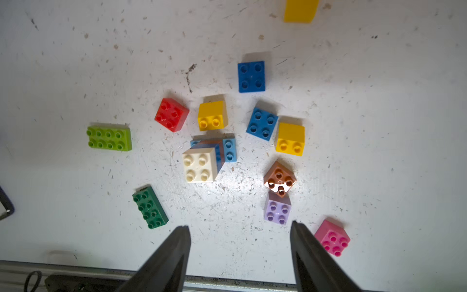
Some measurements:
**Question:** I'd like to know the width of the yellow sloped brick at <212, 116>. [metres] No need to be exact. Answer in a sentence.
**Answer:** The real width of the yellow sloped brick at <212, 116> is roughly 0.03 metres.

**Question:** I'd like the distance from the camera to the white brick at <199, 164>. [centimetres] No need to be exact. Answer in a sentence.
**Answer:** In this image, the depth of the white brick at <199, 164> is roughly 17 centimetres.

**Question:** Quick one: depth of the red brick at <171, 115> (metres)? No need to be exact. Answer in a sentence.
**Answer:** The red brick at <171, 115> sits 0.21 metres from the camera.

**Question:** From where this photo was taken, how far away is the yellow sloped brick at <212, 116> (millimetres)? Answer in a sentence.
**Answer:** The yellow sloped brick at <212, 116> appears at a camera distance of 200 millimetres.

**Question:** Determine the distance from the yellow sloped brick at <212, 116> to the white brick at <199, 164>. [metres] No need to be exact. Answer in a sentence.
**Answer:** The vector from the yellow sloped brick at <212, 116> to the white brick at <199, 164> has a length of 0.06 metres.

